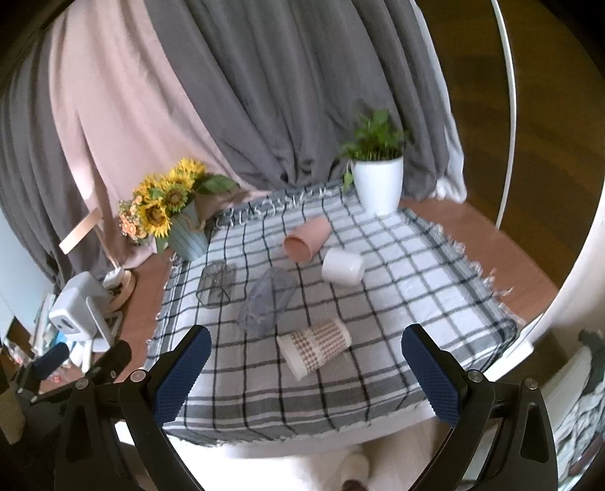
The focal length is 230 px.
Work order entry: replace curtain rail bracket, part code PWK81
How much distance separates the camera from the checked cloth at (397, 287), in centimeters? Round it. 41
How far is the surface at (252, 416) from me, looking through this camera, in centimeters? Round it. 28
What depth does the camera see the surface at (386, 138) at, in centimeters? Round it. 45
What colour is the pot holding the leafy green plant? White
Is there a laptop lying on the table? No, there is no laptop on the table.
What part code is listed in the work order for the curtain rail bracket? PWK81
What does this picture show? A two-fingered gripper faces a table by a curtain, where several cups and containers lie on a checked cloth near sunflowers and a potted plant.
